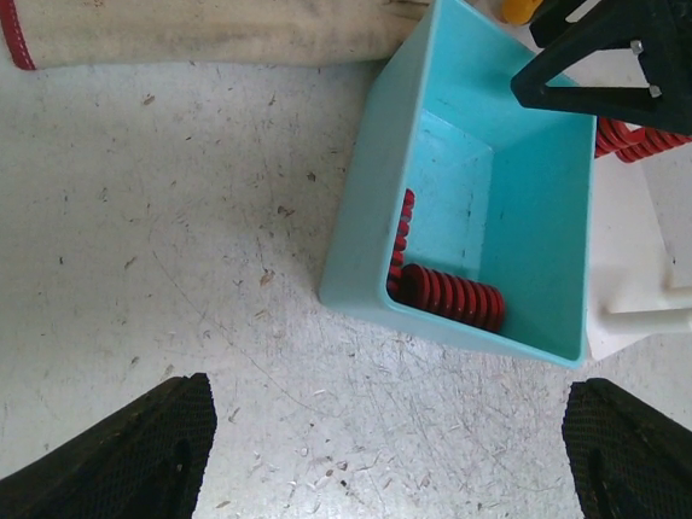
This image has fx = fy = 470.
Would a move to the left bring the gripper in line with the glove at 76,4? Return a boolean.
True
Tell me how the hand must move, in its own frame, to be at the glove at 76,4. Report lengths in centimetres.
In the end effector's own frame, reaching the glove at 76,4 takes a move of 12.4 centimetres left, 7.6 centimetres up and 12.9 centimetres forward.
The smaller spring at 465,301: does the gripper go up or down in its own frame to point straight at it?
To aim directly at the smaller spring at 465,301, the end effector must shift, in its own frame, down.
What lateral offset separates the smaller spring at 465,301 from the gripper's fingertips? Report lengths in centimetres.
The sideways correction needed to align the end effector with the smaller spring at 465,301 is 3.4 centimetres right.
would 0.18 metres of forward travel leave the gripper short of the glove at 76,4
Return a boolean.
False
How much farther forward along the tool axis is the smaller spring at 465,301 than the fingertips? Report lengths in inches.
Moving straight along its axis, the tool tip reaches the level of the smaller spring at 465,301 after 4.9 inches.
